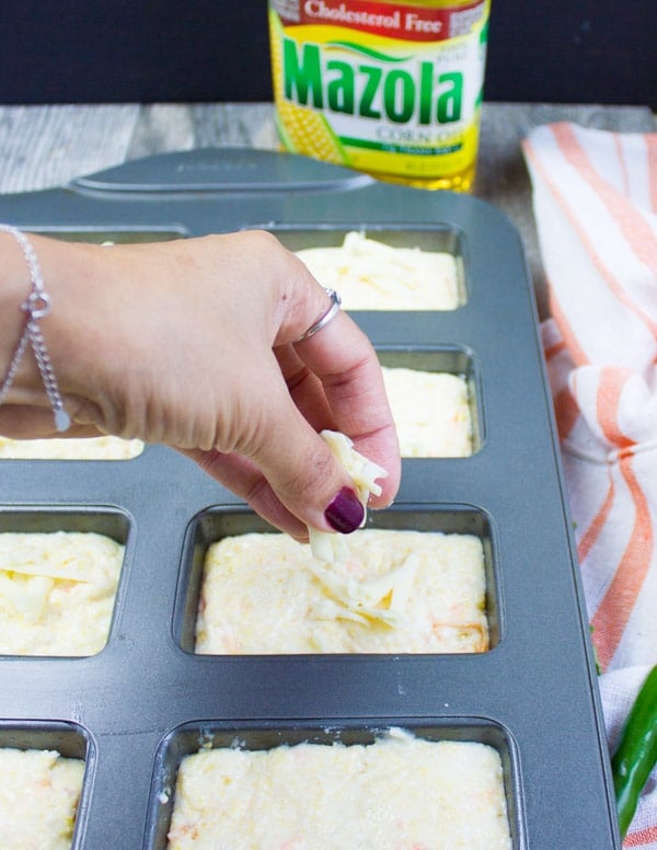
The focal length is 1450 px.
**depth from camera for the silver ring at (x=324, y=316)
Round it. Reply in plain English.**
37 cm from the camera.

